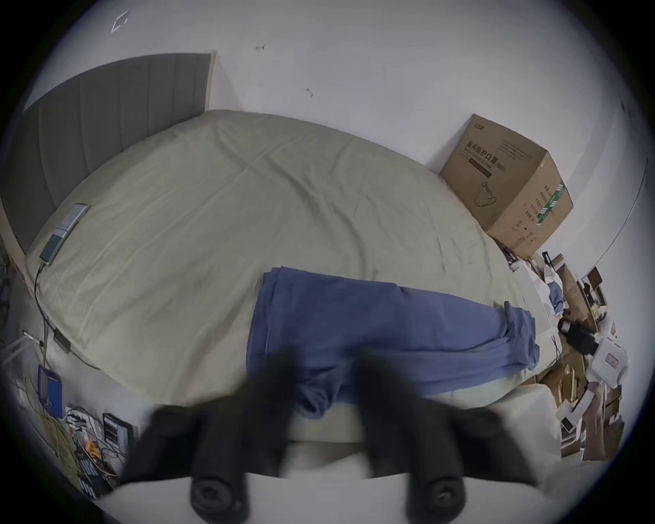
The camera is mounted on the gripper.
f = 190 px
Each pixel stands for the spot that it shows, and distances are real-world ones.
Operator: What's the spatial distance between point <256, 162> and point <288, 272>? Tell me briefly.
Robot: Just about 335 millimetres.
Operator: Point <188, 193> vs point <288, 272>, which is nearer the lens? Answer in a sentence.
Robot: That would be point <288, 272>.
Operator: How far into the scene is point <311, 174>, counting from the camera? Tell me briefly.
Robot: Approximately 437 millimetres.
